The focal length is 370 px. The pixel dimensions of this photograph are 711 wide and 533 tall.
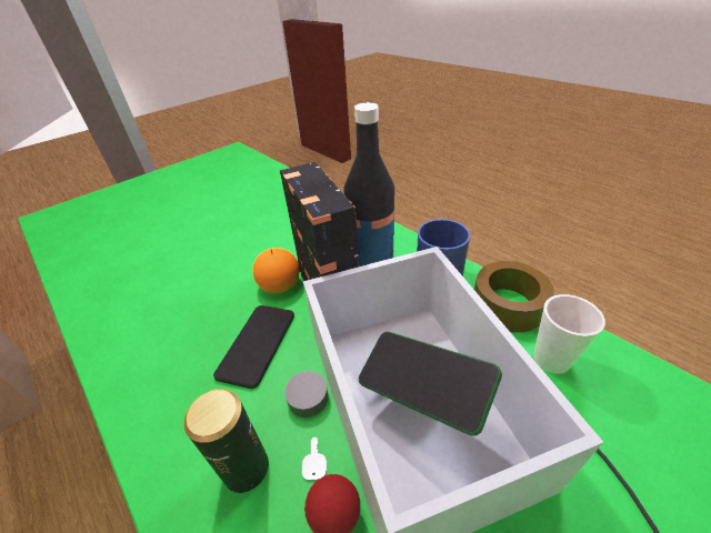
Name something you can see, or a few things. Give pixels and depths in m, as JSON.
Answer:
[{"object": "key", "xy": [313, 463], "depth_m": 0.430}, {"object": "can", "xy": [227, 439], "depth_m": 0.338}, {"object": "phone", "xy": [432, 381], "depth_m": 0.403}]

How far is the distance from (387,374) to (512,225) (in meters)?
1.94

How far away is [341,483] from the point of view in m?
0.37

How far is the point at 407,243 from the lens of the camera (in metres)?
0.74

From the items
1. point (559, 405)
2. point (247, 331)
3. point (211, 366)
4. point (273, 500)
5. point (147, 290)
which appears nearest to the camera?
point (559, 405)

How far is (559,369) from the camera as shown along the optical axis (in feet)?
1.62

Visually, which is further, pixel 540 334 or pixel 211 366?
pixel 211 366

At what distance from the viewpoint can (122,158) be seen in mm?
1376

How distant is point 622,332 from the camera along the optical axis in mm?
1521

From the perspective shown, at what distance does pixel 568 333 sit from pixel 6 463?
1.75m

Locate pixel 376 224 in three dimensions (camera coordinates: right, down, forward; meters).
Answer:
(0.031, -0.062, 0.549)

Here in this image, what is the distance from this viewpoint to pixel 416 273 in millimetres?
546

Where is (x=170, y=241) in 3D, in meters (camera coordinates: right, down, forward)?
(-0.399, -0.054, 0.796)

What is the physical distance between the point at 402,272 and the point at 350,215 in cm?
12.6

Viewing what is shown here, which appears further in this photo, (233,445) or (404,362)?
(404,362)

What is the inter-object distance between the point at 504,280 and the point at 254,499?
1.572ft

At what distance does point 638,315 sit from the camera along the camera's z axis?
1.58 m

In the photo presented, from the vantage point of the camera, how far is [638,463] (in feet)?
1.36
